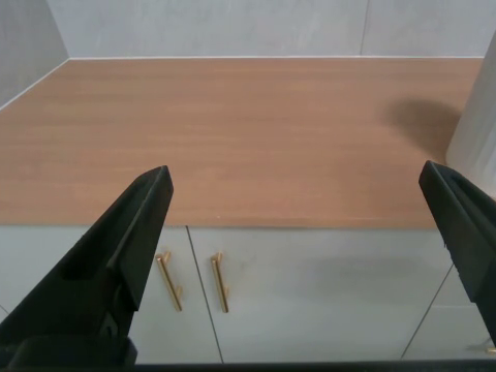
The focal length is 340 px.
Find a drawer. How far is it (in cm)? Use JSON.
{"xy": [334, 288], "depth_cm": 57.4}
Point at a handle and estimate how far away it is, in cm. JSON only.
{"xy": [174, 292], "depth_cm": 55.6}
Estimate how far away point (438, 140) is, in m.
0.57
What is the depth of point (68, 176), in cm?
51.4
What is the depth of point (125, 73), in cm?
83.1
